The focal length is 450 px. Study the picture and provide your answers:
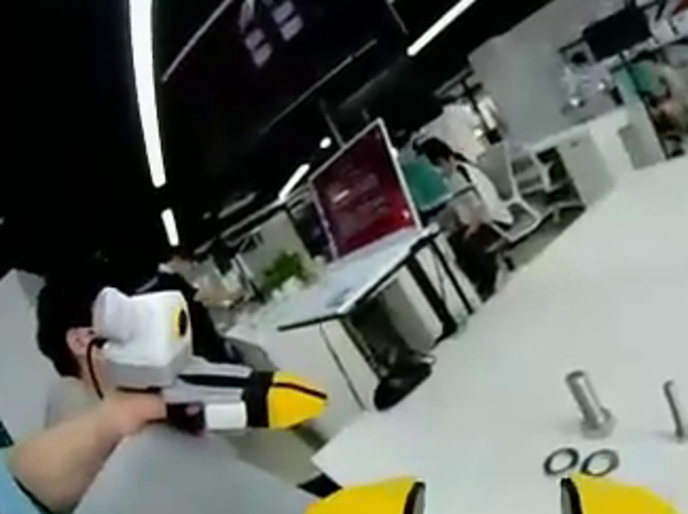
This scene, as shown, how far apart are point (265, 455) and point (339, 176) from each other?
253.4 centimetres

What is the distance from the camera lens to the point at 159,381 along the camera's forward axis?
12.40 inches

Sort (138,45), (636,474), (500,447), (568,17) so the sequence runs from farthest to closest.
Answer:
1. (568,17)
2. (138,45)
3. (500,447)
4. (636,474)

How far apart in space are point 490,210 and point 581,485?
9.221ft

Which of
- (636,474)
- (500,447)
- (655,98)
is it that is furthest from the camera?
(655,98)

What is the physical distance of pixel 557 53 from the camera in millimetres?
5048

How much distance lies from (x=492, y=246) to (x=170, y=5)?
2918 millimetres

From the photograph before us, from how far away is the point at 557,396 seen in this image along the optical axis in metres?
0.432

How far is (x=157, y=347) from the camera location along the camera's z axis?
0.310 metres

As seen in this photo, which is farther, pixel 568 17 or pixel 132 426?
pixel 568 17

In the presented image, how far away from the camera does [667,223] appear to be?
2.143ft

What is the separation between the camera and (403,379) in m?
0.697

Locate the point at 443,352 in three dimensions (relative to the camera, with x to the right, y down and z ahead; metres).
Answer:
(0.170, 0.166, 0.753)

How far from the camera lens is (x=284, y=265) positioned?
3835 millimetres

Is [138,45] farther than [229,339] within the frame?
No

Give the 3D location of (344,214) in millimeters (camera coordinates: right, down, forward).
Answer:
(-1, -101, 1081)

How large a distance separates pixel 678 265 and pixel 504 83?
5783 mm

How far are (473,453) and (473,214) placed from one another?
8.113 ft

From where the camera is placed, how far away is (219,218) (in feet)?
17.558

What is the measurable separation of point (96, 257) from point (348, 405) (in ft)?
13.274

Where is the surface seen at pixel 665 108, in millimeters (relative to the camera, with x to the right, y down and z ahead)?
(3052, -1566, 3408)

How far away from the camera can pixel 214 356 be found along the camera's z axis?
3752 mm

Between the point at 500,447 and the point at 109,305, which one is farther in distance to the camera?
the point at 500,447
